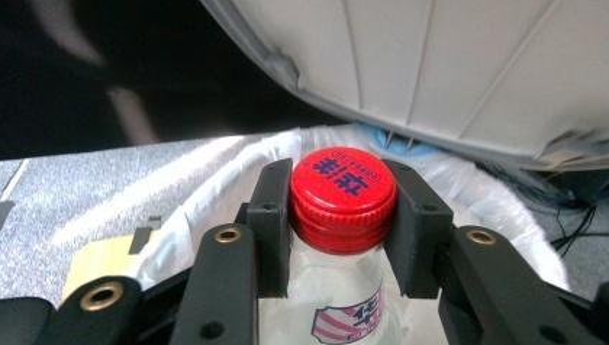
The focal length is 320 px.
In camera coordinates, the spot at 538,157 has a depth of 17 cm.
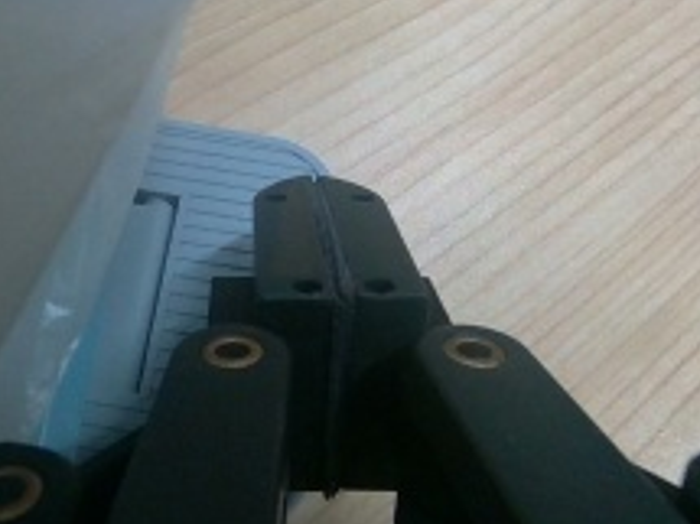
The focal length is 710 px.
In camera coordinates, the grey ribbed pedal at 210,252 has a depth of 10 cm.
